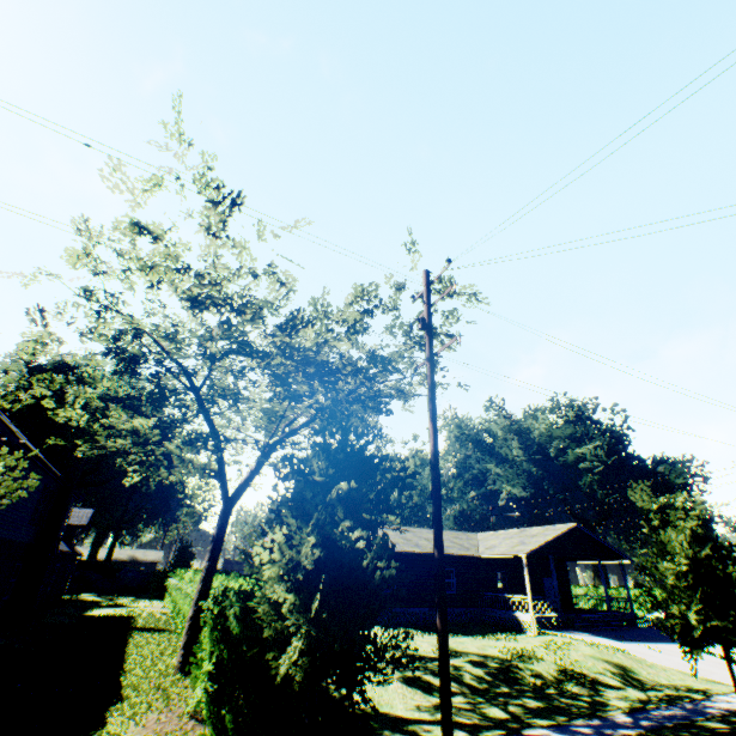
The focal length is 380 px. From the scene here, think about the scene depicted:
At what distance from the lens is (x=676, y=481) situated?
6044 cm

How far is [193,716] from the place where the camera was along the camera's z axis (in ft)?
32.0

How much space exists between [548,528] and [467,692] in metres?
19.1

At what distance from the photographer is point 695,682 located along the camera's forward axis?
15.4 metres

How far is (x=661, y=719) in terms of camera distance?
1086cm

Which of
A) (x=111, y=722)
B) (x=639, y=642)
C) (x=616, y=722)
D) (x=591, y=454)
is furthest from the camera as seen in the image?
(x=591, y=454)

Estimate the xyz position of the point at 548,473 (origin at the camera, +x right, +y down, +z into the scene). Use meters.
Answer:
(33.81, 19.78, 70.80)

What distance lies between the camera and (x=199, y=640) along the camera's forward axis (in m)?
11.5

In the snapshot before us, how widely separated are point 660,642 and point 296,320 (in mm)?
28101

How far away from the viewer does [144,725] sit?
9064 mm

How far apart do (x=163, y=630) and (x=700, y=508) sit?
2306 centimetres

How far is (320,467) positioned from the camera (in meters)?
7.73

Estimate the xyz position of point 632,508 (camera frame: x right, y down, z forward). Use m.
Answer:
(43.31, 23.00, 61.75)

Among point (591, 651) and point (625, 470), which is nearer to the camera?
point (591, 651)

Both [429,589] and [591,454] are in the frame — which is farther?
[591,454]

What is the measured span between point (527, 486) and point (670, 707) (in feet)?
218

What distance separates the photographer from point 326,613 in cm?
595

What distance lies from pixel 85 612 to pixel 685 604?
103 ft

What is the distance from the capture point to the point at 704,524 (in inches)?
449

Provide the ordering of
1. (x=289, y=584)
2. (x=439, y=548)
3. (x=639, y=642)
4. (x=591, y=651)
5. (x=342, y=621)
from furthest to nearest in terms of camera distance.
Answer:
(x=639, y=642) > (x=591, y=651) > (x=439, y=548) > (x=289, y=584) > (x=342, y=621)

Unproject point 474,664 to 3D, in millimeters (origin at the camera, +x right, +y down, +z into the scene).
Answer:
(4204, 11697, 14831)

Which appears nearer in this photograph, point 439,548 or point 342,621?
point 342,621

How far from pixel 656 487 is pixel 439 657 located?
76.0 meters
